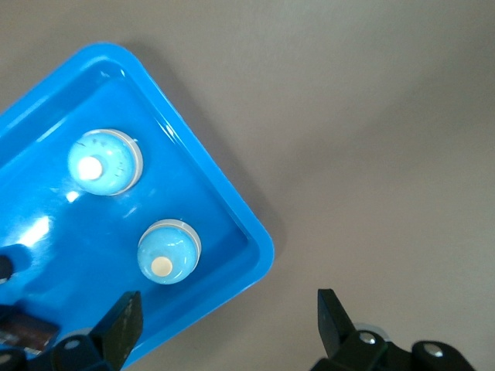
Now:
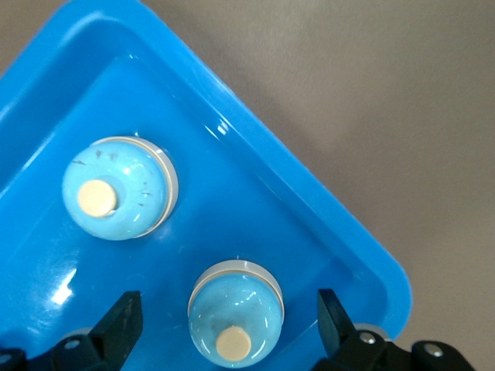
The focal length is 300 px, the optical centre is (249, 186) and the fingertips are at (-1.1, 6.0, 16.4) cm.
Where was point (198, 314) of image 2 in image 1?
[143, 247]
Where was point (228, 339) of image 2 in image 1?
[159, 263]
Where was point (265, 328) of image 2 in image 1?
[184, 262]
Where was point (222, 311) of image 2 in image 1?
[159, 247]
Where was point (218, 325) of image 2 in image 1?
[154, 255]
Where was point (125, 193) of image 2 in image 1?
[107, 167]
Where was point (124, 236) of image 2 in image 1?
[103, 193]
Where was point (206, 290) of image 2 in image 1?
[152, 233]
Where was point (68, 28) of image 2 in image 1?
[85, 63]
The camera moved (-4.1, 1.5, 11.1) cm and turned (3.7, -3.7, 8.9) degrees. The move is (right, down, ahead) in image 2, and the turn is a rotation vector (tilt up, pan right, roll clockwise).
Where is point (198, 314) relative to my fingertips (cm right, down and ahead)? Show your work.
Same point in image 1: (143, 247)
Lens distortion: small
Corrected for the turn = (143, 247) rotated by (-3.7, 3.7, -8.9) degrees = (175, 280)
Shift in y = 280 − 314 = -34 px
Pixels from centre = 280 − 186 = 94 px
Depth = (focal length × move down − pixels from centre × move ahead) / shift = (300 × 1.5 − 94 × 11.1) / (-34) = (450 − 1043.4) / (-34) = -593.4 / (-34) = 17.5 cm
Right of the camera = (x − centre x) × depth / focal length = (198 − 249) × 17.5 / 300 = -3.0 cm
Down from the camera = (y − centre y) × depth / focal length = (314 − 186) × 17.5 / 300 = 7.5 cm
From the fingertips = (right, down, depth) − fingertips = (-3.0, 7.5, 17.5) − (-1.1, 6.0, 16.4) = (-1.9, 1.5, 1.1) cm
Would closing now pinch that exact spot? maybe
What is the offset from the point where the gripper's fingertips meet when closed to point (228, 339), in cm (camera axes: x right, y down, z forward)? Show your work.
Same point in image 1: (159, 263)
Lens distortion: small
Corrected for the turn = (159, 263) rotated by (-3.7, 3.7, -8.9) degrees = (193, 294)
Shift in y = 294 − 339 = -45 px
Pixels from centre = 294 − 186 = 108 px
Depth = (focal length × move down − pixels from centre × move ahead) / shift = (300 × 1.5 − 108 × 11.1) / (-45) = (450 − 1198.8) / (-45) = -748.8 / (-45) = 16.6 cm
Right of the camera = (x − centre x) × depth / focal length = (228 − 249) × 16.6 / 300 = -1.2 cm
Down from the camera = (y − centre y) × depth / focal length = (339 − 186) × 16.6 / 300 = 8.5 cm
From the fingertips = (right, down, depth) − fingertips = (-1.2, 8.5, 16.6) − (-1.1, 6.0, 16.4) = (-0.1, 2.5, 0.2) cm
Would closing now pinch that exact spot? no
